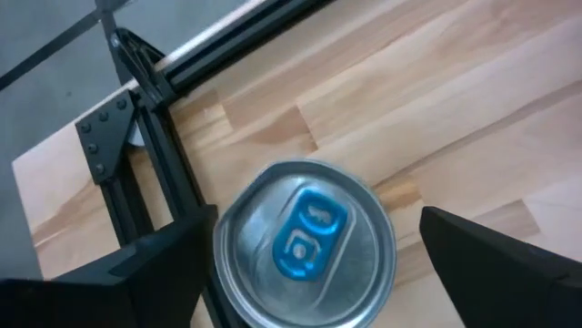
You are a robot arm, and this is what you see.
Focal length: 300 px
[request] Find the depth of the blue canned beverage seen at x=305, y=245. Answer in mm. A rough figure will do.
[reply] 81mm.
[request] Which of these is closer to the viewer: the spot at x=344, y=189 or the spot at x=139, y=102?
[reply] The spot at x=344, y=189.
[request] Distance of the black frame rail seen at x=164, y=156 relative to the spot at x=125, y=88, in mm? A rough figure will do.
[reply] 67mm.
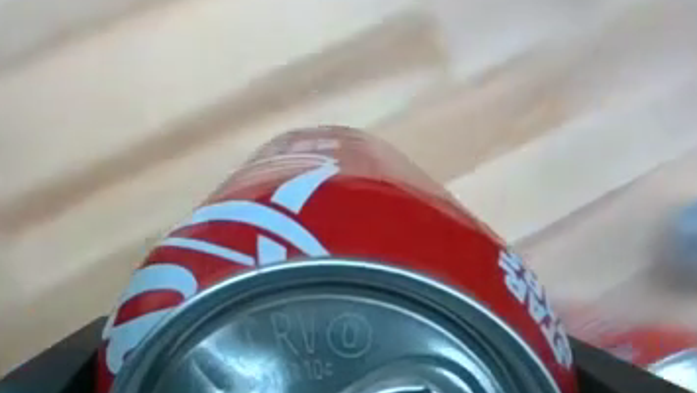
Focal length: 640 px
[request] Find the depth of the red cola can seen at x=336, y=392. Answer in mm. A rough figure will do.
[reply] 74mm.
[request] Which of these is closer to the viewer: the spot at x=688, y=207 or the spot at x=397, y=252?
[reply] The spot at x=397, y=252.
[request] Distance of the red cola can seen at x=336, y=392 relative to the spot at x=383, y=311, in mm? A rough figure will do.
[reply] 11mm.
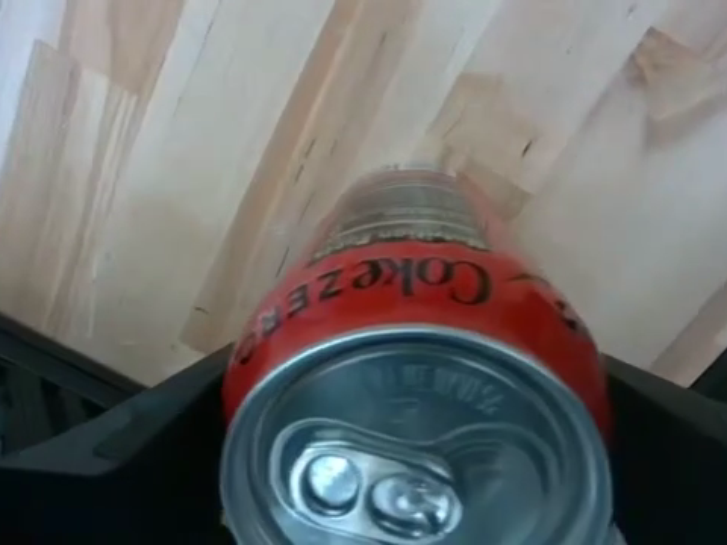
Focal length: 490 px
[request] Find the depth of the red Coke Zero can seen at x=415, y=377. Answer in mm. A rough figure will do.
[reply] 69mm.
[request] Which of these is closer to the viewer: the spot at x=497, y=77 or the spot at x=71, y=447?
[reply] The spot at x=71, y=447.
[request] Distance of the red Coke Zero can seen at x=415, y=377 relative to the spot at x=430, y=268, in mm? A rough figure will do.
[reply] 16mm.
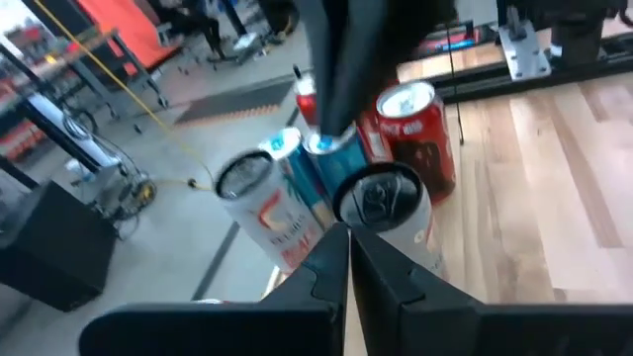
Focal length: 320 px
[request] Find the depth of the spot at x=590, y=28. Answer in mm. A rough figure will do.
[reply] 422mm.
[request] Which of these is closer to the viewer: the spot at x=513, y=318 or the red Coca-Cola can seen at x=415, y=129?
[reply] The spot at x=513, y=318.
[request] Distance of the spot at x=45, y=80 relative to the red Coca-Cola can seen at x=415, y=129, in mm? A rough figure will do.
[reply] 3298mm.
